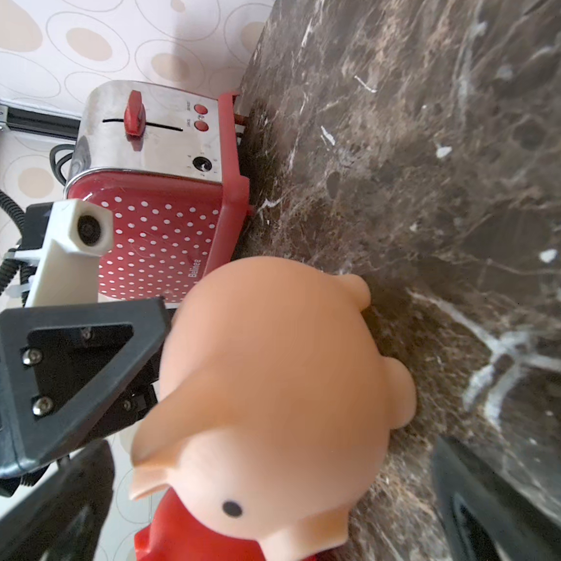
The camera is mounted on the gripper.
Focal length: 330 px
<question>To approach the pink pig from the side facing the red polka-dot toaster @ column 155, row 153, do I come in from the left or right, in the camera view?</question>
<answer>left</answer>
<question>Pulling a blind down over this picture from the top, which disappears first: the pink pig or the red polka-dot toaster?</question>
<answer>the red polka-dot toaster</answer>
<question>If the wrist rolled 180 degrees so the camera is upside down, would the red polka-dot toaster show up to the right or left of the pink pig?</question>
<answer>right</answer>
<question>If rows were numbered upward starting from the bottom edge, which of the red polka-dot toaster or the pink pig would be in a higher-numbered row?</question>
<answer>the red polka-dot toaster</answer>
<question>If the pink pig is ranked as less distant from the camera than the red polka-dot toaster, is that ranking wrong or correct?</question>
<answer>correct</answer>
